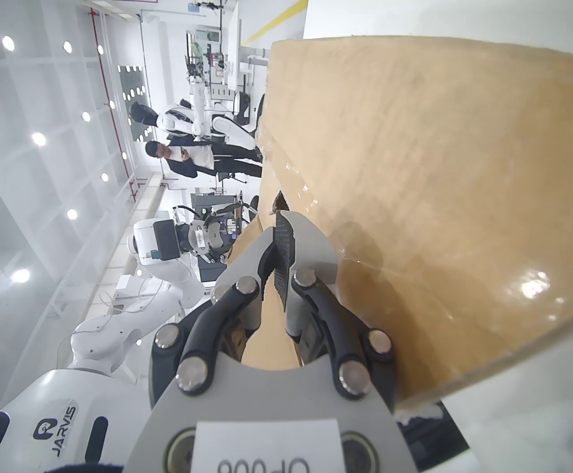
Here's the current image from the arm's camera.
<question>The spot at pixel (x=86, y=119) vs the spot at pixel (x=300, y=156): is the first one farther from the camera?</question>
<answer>yep</answer>
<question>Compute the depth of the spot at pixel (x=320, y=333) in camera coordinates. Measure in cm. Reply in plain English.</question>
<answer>About 8cm from the camera.</answer>
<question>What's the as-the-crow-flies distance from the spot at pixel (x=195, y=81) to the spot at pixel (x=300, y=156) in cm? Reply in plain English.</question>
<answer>It comes to 196cm.</answer>
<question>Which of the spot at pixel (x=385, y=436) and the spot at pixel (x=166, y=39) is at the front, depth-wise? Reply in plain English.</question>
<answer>The spot at pixel (x=385, y=436) is the nearer one.</answer>
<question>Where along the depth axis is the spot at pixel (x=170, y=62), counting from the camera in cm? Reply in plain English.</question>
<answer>Estimated at 552cm.</answer>
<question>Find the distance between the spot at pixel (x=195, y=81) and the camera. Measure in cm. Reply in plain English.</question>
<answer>Depth: 164cm.</answer>
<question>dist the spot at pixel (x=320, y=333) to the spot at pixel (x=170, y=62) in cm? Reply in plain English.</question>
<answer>The distance is about 763cm.</answer>
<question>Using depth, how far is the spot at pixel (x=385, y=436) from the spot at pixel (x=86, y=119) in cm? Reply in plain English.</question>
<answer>Roughly 693cm in a straight line.</answer>
